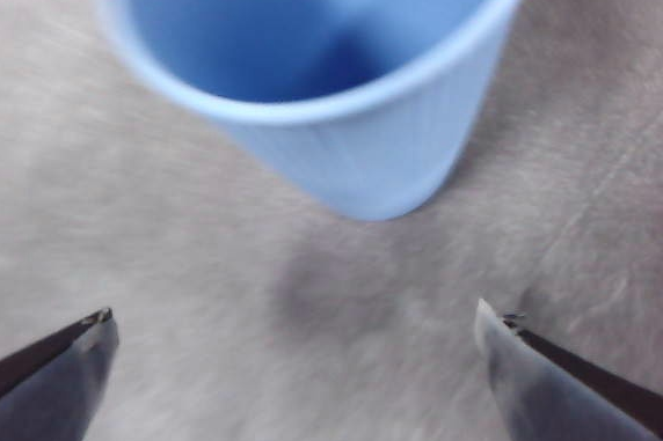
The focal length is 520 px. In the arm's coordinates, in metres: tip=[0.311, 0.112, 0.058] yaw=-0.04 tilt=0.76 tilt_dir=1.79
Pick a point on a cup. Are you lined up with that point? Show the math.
Cup: pixel (342, 63)
Where the gripper would land if lowered straight down: (331, 346)
Error right in the picture ≈ 0.009 m
Error up in the picture ≈ 0.092 m
Picture right, in the arm's axes = (cos(yaw), sin(yaw)) = (cos(-0.04), sin(-0.04)) = (0.999, -0.040)
Picture up, in the arm's axes = (-sin(yaw), cos(yaw)) = (0.040, 0.999)
Move = error right × picture right + error up × picture up = 0.009 × (0.999, -0.040) + 0.092 × (0.040, 0.999) = (0.013, 0.092) m
New position = tip + move = (0.311, 0.112) + (0.013, 0.092) = (0.324, 0.204) m
Length of the move = √(0.013² + 0.092²) = 0.093 m
Lined up (within 0.02 m)? 0.093 ≥ 0.02, so no
